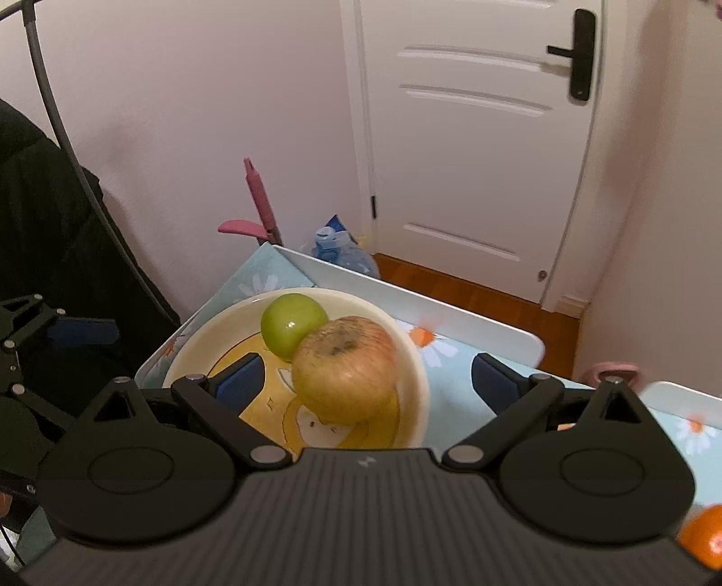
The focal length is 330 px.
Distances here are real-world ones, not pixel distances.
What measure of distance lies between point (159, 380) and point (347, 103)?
112.1 centimetres

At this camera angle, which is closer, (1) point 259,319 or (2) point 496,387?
(2) point 496,387

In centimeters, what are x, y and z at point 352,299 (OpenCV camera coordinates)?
(-1.1, 1.8, 27.8)

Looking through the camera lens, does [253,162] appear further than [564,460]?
Yes

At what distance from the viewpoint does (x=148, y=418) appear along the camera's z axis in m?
0.06

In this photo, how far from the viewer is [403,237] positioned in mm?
1420

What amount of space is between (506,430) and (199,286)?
2.888 ft

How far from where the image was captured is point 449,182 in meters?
1.14

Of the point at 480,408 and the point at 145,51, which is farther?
the point at 145,51

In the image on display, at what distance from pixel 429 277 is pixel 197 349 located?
125.0 cm

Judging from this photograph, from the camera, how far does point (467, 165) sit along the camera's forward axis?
3.467 feet

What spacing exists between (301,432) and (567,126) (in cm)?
101.6

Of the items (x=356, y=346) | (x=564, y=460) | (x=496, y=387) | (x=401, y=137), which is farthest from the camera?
(x=401, y=137)

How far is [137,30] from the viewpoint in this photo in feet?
1.35

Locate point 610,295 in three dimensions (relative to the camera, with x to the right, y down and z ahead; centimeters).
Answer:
(78.4, 5.7, 86.9)

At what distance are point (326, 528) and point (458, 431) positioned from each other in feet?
0.69

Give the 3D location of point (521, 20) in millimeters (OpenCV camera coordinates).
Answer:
(434, -713, 654)

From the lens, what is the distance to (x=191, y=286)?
0.79 m

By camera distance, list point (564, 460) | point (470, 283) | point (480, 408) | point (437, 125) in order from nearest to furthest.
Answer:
point (564, 460), point (480, 408), point (437, 125), point (470, 283)

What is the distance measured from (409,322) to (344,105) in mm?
1034

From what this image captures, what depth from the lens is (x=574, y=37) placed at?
0.59 metres

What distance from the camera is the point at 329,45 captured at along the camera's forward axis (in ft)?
2.96

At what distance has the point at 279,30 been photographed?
28.33 inches
